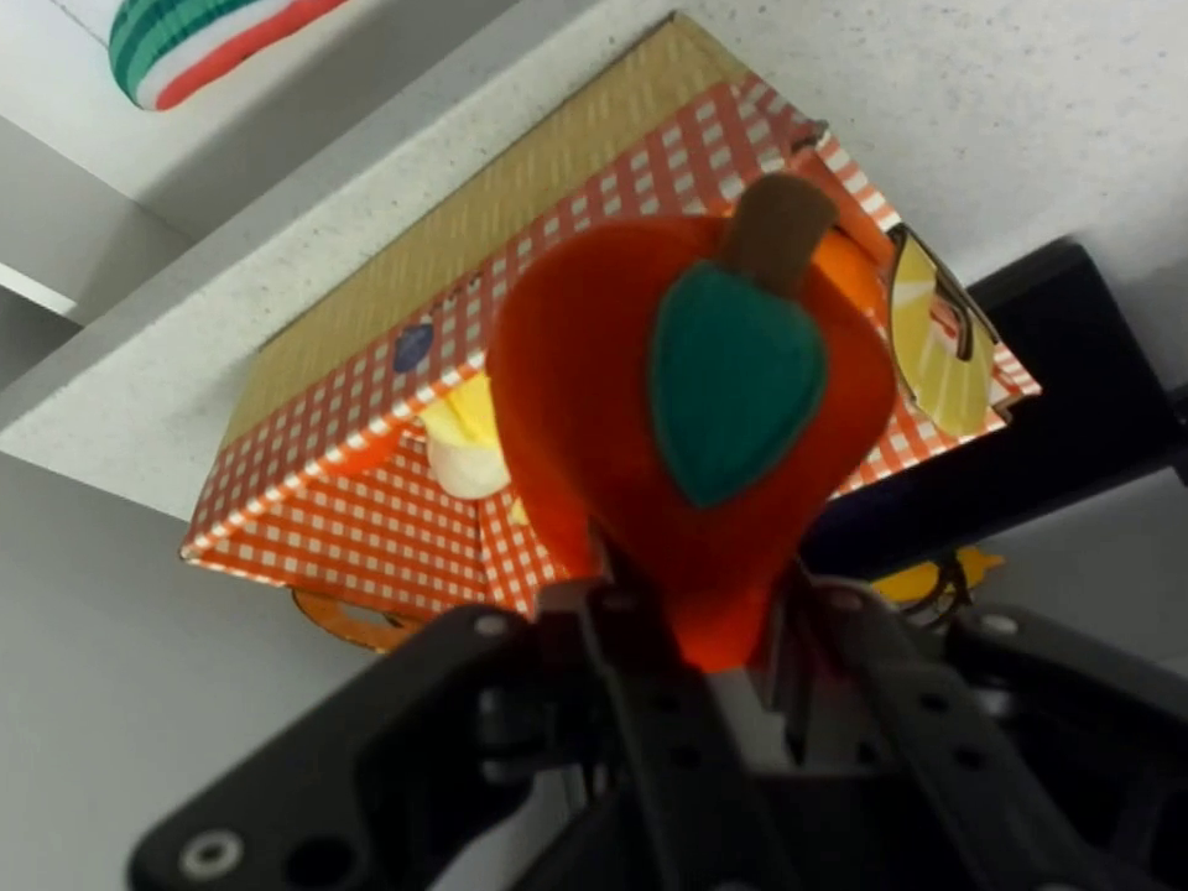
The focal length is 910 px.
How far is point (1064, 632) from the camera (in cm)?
12.0
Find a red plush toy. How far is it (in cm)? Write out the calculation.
Location: (693, 369)
Edges: (638, 219), (764, 620)
Size in pixels = sqrt((764 - 638)^2 + (620 - 219)^2) = 420 px
Physical size ≈ 6.9 cm
Depth = focal length * physical size / size in pixels = 910 * 6.9 / 420 = 14.9 cm
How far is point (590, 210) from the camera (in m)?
0.252
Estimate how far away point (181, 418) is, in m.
0.427
